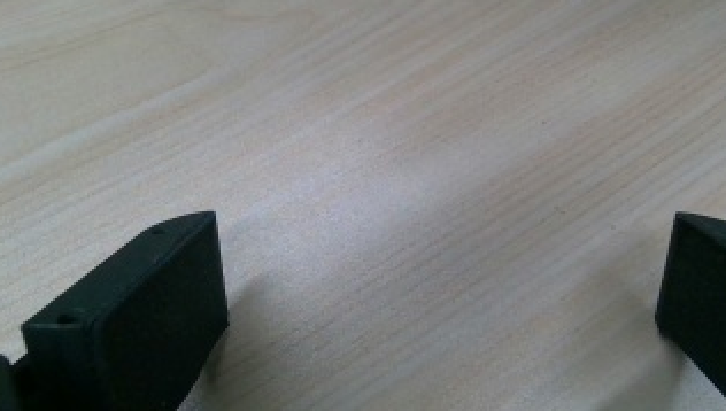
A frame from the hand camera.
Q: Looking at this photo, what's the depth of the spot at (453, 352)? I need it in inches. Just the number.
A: 5.1
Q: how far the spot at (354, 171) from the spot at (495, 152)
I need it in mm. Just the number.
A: 45
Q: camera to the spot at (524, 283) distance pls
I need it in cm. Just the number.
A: 13.7
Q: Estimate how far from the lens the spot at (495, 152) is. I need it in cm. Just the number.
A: 15.8
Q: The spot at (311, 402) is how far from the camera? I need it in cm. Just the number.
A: 12.5
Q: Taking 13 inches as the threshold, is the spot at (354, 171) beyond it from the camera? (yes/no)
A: No
